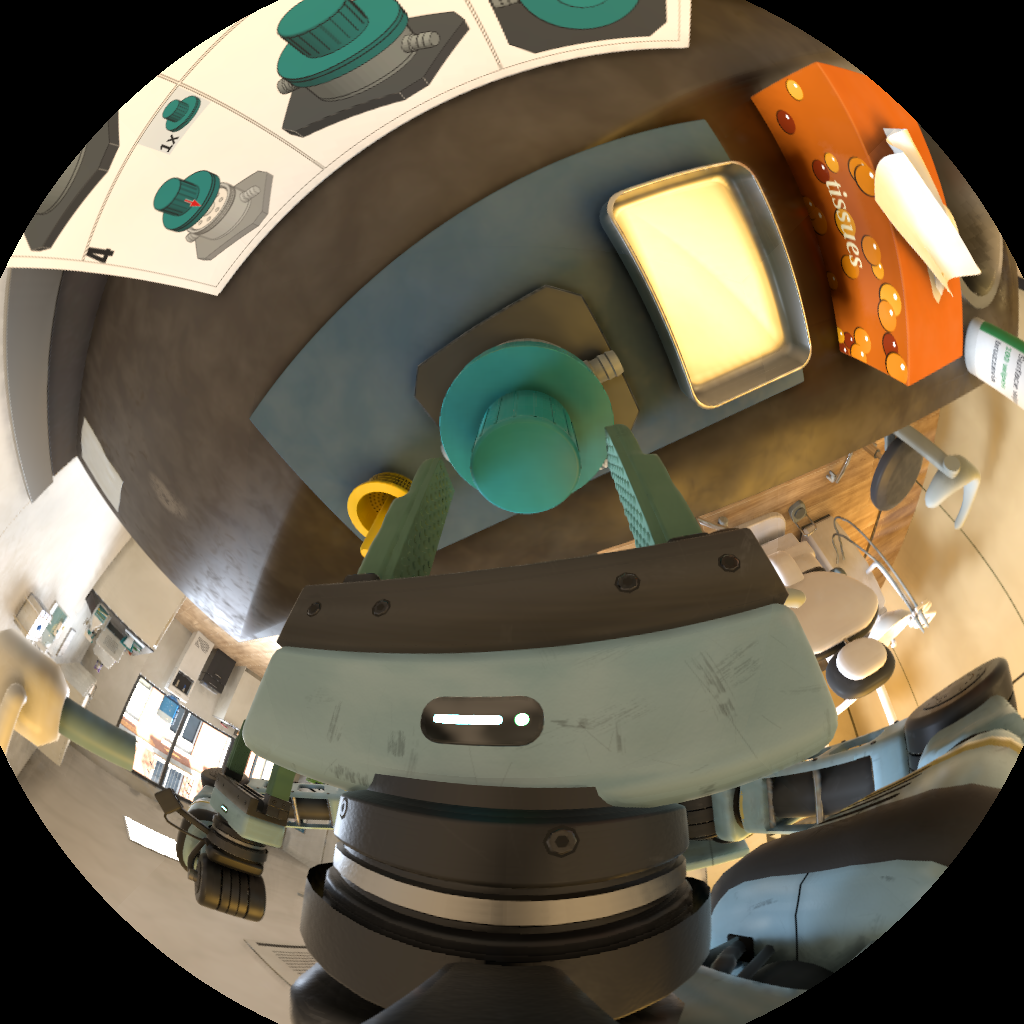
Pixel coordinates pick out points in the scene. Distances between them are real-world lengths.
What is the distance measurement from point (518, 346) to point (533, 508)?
0.077 metres

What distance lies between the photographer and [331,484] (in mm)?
283

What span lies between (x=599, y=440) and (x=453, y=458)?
0.081m

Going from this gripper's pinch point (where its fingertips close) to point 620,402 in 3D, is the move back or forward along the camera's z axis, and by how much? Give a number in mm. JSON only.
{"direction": "forward", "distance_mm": 62}

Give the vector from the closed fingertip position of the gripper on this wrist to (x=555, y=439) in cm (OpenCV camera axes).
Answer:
(1.2, -0.6, -1.7)

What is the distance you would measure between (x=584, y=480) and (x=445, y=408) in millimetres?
87

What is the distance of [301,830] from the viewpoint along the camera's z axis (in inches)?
106.06

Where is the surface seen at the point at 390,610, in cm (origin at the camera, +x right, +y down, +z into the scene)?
(-2.5, 2.1, 6.6)

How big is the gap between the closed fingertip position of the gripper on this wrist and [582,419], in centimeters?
4.2

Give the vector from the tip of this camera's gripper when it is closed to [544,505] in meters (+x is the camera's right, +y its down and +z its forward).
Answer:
(0.009, 0.021, 0.004)

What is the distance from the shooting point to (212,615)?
0.527 metres

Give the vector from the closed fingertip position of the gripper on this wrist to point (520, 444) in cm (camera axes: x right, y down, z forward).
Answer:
(-0.2, -0.4, -1.5)

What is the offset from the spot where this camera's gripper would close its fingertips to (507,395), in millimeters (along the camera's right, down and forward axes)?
(-8, -33, 8)

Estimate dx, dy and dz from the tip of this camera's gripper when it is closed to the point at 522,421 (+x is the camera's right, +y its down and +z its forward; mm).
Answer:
(-2, -12, -21)

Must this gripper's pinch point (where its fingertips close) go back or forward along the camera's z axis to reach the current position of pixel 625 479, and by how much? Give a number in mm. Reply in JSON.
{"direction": "back", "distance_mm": 40}

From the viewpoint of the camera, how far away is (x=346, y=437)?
0.831 ft

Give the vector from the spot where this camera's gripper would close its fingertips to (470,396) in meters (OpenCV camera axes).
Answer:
(-0.027, -0.035, 0.012)

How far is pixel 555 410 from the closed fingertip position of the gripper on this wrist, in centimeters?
2.6

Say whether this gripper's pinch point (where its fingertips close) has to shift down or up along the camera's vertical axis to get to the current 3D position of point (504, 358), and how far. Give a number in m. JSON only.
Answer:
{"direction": "up", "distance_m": 0.050}

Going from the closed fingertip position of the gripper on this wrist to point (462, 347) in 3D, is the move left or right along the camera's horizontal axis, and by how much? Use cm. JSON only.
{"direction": "left", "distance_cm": 3.7}
